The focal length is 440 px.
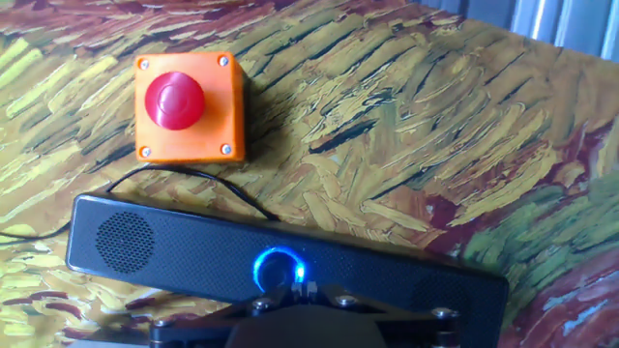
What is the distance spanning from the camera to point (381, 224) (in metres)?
0.366

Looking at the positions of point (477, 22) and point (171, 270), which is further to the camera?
point (477, 22)

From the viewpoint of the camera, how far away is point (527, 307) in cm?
35.6

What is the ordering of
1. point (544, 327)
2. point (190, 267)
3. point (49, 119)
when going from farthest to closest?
point (49, 119) > point (544, 327) > point (190, 267)

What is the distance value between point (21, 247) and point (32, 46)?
0.582 feet

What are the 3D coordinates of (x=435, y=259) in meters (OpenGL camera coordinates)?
(0.090, -0.065, -0.320)

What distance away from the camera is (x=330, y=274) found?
0.311 meters

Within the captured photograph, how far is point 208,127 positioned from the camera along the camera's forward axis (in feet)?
1.030

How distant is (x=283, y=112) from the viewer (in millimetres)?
376

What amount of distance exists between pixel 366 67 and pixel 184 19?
164mm

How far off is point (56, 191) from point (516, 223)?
0.391 meters

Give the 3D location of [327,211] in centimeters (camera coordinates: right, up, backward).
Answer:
(1.3, -3.5, -36.9)

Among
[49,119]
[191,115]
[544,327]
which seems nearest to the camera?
[191,115]

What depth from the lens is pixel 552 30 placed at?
1.212 feet

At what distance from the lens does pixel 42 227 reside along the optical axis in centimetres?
38.0

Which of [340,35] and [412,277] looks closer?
[412,277]

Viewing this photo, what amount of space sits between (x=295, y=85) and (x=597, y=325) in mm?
315

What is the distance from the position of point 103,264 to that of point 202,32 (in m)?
0.207

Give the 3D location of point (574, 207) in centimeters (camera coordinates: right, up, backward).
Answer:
(21.4, -3.1, -35.9)

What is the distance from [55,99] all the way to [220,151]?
7.14 inches

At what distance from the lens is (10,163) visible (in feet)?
1.265

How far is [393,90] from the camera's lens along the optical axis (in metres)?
0.372

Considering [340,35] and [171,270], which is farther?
[340,35]
